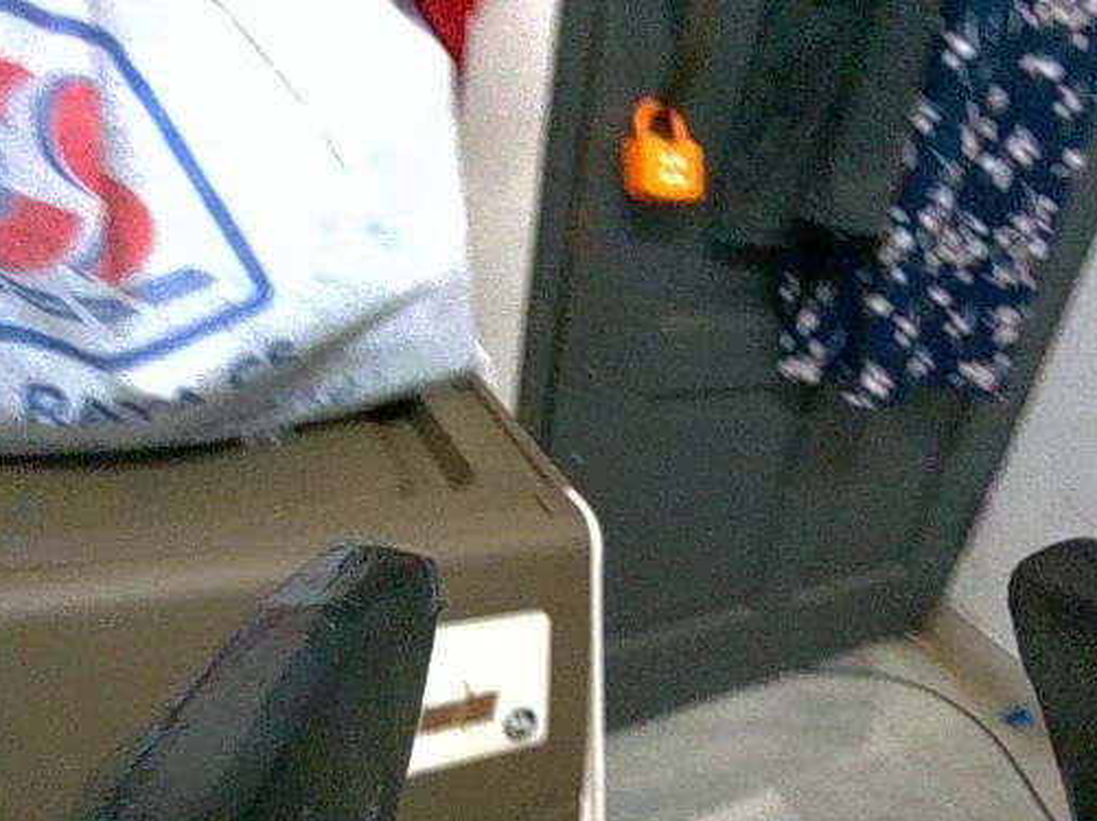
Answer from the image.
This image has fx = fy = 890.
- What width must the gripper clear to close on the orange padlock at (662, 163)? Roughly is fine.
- 7 centimetres
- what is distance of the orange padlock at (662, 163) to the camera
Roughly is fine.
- 72 centimetres
